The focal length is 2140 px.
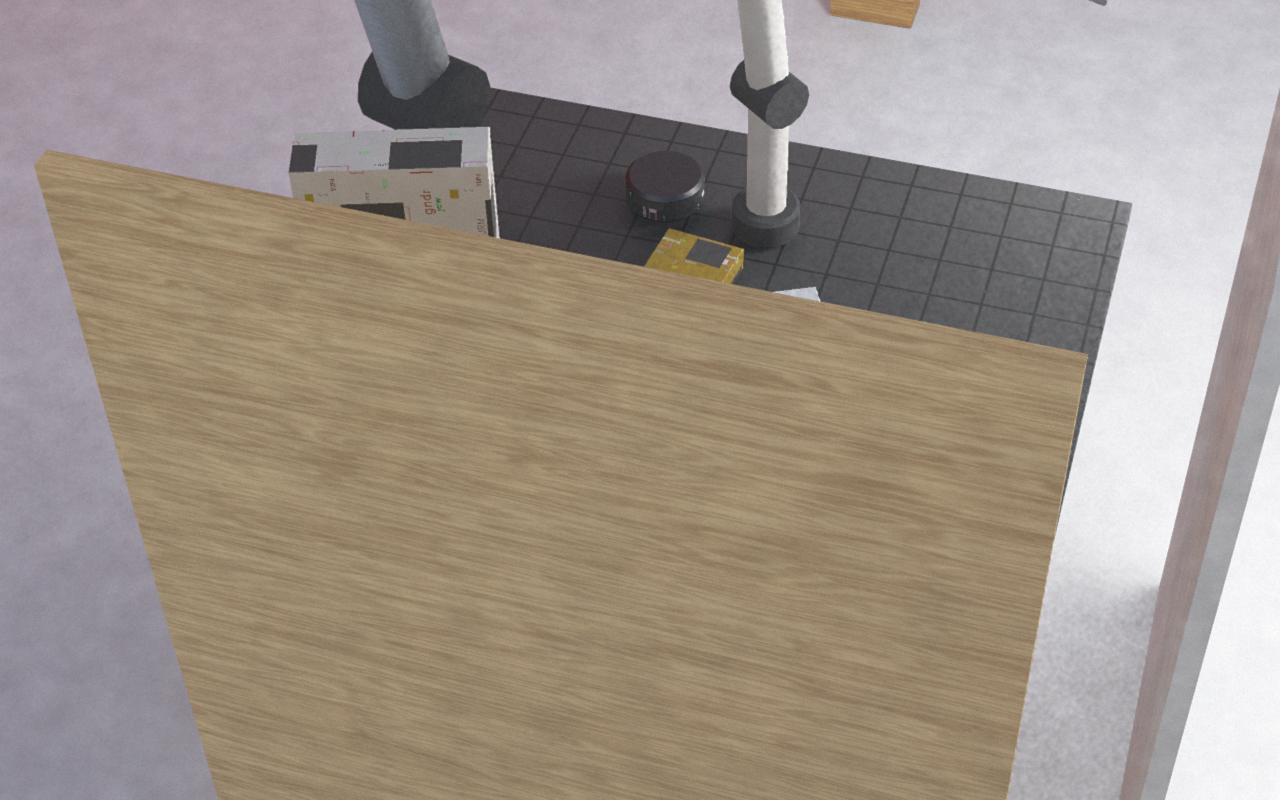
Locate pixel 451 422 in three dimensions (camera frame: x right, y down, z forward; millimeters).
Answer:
(-149, 18, 1693)

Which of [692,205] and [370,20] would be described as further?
[692,205]

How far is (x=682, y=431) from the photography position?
1.617 metres

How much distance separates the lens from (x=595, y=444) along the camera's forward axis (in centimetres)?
165.9

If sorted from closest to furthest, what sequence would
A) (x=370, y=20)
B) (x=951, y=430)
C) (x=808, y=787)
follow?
1. (x=951, y=430)
2. (x=808, y=787)
3. (x=370, y=20)

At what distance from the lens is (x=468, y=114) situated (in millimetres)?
2142

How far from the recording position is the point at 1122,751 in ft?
8.363

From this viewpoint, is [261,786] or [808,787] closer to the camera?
[808,787]

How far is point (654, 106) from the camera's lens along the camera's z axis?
342.2 cm

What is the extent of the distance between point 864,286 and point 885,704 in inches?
22.55

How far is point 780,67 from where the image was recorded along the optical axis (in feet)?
6.909

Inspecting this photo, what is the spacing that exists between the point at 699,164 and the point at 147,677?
0.966 m

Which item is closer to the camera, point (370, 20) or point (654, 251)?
point (370, 20)

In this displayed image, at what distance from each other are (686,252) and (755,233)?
8.0cm

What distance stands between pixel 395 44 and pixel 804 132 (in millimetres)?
1418

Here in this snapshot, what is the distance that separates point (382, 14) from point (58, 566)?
1095mm

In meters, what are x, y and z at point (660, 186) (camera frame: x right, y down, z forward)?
(0.022, -0.227, 2.279)

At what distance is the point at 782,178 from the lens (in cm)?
221.4

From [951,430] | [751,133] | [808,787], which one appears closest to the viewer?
[951,430]

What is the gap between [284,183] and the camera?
10.857 ft

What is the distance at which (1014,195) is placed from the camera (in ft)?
7.579

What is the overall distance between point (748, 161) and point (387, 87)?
37.8 cm

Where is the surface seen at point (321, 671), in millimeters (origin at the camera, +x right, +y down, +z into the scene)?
(-299, 255, 2010)
